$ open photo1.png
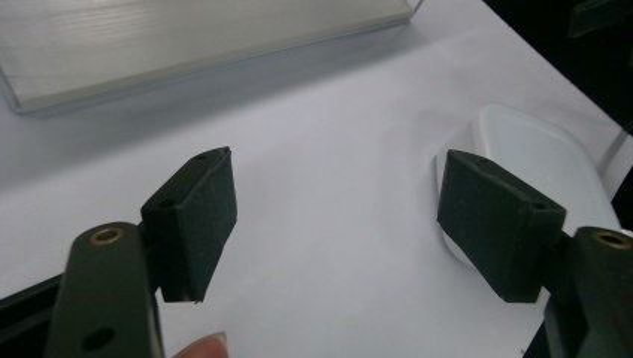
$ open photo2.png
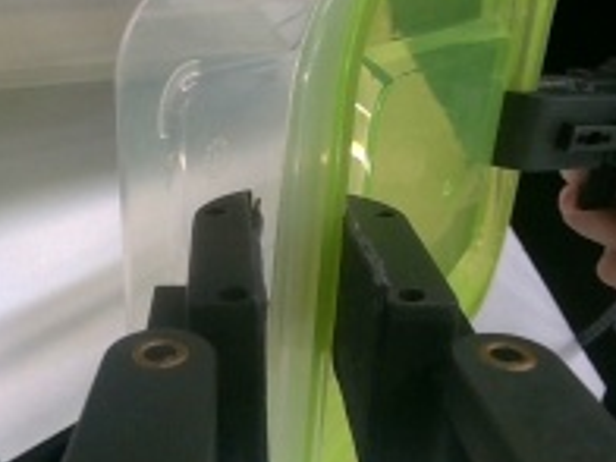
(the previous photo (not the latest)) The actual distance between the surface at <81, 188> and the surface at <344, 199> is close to seventeen centimetres.
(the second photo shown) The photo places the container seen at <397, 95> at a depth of twenty centimetres.
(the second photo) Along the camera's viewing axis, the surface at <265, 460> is nine centimetres out.
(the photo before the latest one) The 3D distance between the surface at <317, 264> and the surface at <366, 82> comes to nineteen centimetres.
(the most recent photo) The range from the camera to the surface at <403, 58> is nineteen centimetres.
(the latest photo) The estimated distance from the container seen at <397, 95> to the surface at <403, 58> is one centimetre.
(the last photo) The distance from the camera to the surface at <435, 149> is twenty-two centimetres.
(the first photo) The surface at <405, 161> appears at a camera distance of twenty-eight centimetres.
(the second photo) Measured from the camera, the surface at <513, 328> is forty-eight centimetres away.
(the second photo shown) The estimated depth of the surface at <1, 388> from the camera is nineteen centimetres.
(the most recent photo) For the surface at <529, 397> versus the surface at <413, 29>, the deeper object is the surface at <413, 29>.
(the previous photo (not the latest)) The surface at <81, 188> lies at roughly nineteen centimetres from the camera.
